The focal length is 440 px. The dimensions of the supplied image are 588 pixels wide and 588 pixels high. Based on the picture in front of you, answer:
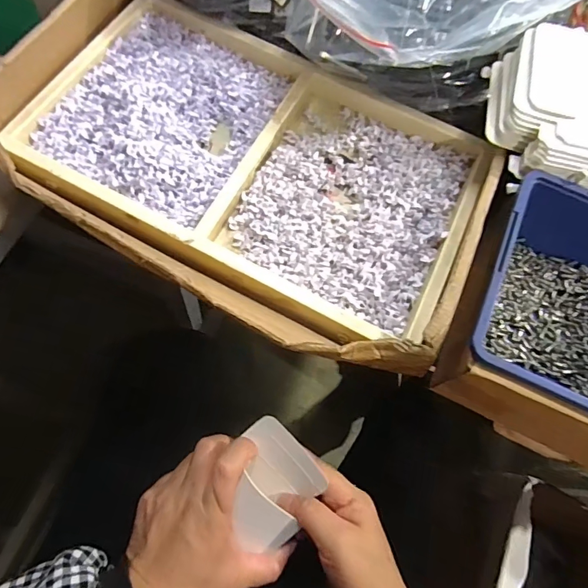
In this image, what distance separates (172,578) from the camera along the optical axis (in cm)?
27.8

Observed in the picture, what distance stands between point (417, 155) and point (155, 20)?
0.817 feet

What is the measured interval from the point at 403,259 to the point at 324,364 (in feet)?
2.521

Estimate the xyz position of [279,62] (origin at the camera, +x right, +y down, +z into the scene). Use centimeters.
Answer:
(-1.3, -19.5, 36.7)

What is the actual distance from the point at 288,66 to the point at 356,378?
0.803 m

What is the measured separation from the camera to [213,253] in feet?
0.954

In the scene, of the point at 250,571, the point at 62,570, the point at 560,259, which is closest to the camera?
the point at 62,570

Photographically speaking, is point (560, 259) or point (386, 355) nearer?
point (386, 355)

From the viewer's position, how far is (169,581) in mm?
277

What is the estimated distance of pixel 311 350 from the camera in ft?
0.895

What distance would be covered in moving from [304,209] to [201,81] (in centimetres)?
13.5

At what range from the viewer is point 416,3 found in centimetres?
27.2

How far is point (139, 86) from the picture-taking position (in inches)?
12.59

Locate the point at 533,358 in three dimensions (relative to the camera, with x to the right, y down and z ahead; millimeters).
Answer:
(160, 43, 306)

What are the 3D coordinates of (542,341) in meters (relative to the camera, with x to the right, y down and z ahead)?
(0.170, 0.032, 0.313)

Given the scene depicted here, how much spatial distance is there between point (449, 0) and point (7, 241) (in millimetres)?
369

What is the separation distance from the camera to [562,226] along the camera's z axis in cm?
32.5

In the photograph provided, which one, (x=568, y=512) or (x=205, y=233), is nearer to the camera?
(x=205, y=233)

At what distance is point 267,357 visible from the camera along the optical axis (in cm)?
103.7

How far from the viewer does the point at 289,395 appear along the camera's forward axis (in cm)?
104.5

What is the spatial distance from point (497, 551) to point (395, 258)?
0.547 metres

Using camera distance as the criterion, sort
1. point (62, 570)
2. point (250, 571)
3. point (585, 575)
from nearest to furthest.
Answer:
point (62, 570) → point (250, 571) → point (585, 575)

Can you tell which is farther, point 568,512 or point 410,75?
point 568,512
